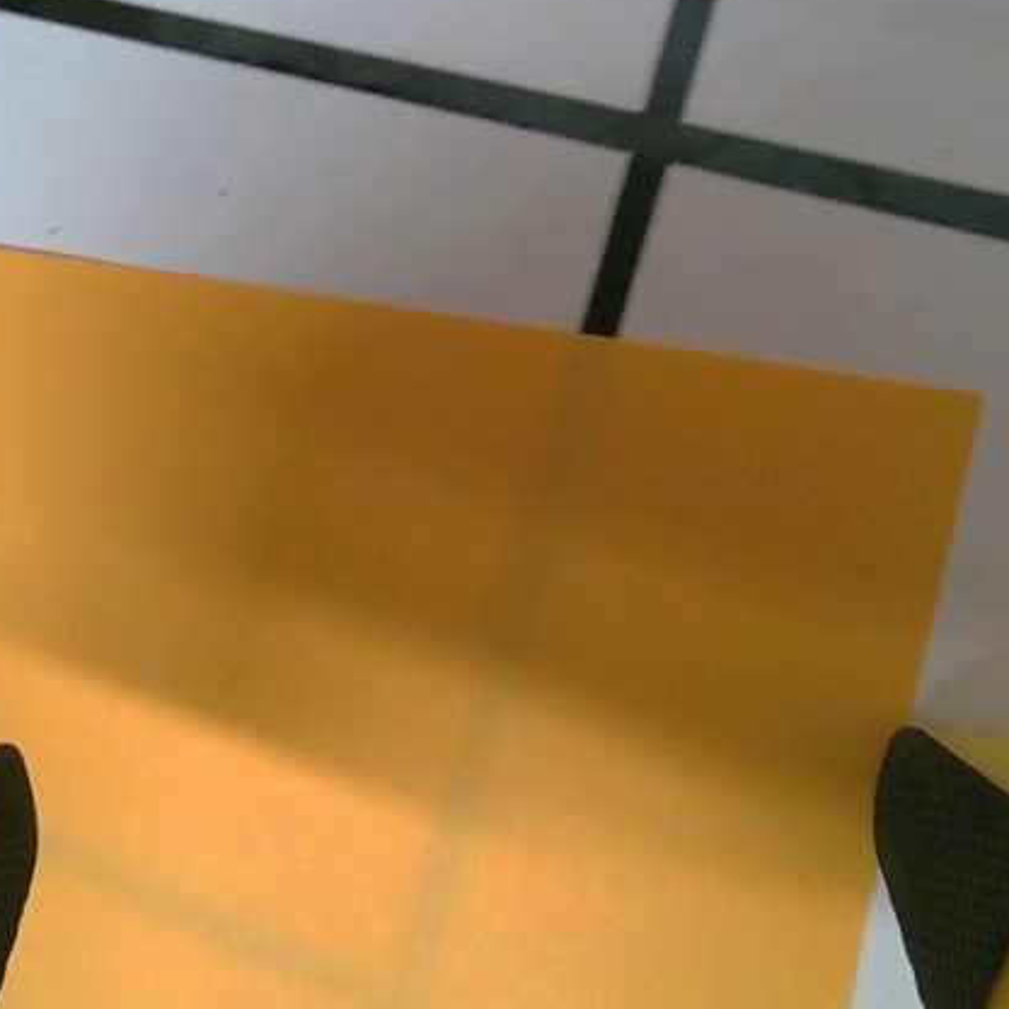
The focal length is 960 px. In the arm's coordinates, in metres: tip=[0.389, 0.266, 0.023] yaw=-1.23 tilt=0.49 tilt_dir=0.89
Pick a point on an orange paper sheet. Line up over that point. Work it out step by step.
Orange paper sheet: pixel (434, 659)
Going straight down, the gripper lands at: (478, 748)
Gap right in the picture ≈ -0.005 m
Gap up in the picture ≈ 0.010 m
Picture right, in the arm's axes = (cos(yaw), sin(yaw)) = (cos(-1.23), sin(-1.23)) = (0.334, -0.942)
Picture up, in the arm's axes = (-sin(yaw), cos(yaw)) = (0.942, 0.334)
Move = gap right · picture right + gap up · picture up = -0.005 · (0.334, -0.942) + 0.010 · (0.942, 0.334) = (0.008, 0.008) m
Target = tip + move = (0.389, 0.266) + (0.008, 0.008) = (0.397, 0.274) m
Distance to move = √(0.008² + 0.008²) = 0.011 m
Lined up before moving (within 0.02 m)? 0.011 < 0.02, so yes
